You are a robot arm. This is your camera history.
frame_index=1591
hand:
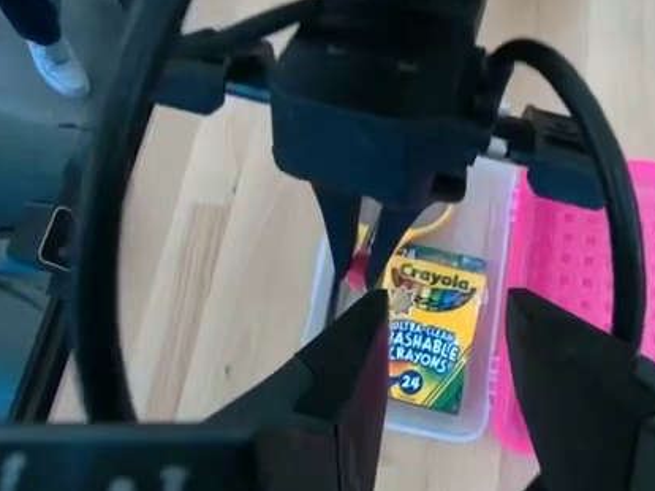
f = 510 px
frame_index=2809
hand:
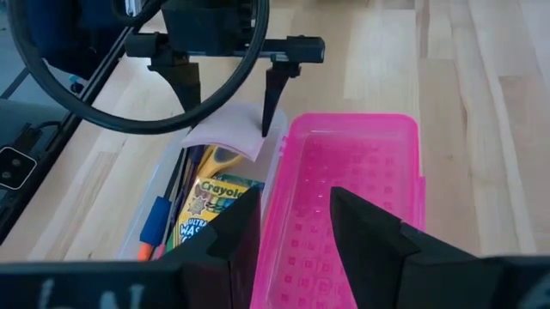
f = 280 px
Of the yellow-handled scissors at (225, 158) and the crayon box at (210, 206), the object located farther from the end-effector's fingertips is the yellow-handled scissors.
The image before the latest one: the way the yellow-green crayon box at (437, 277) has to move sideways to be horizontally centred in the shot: left.
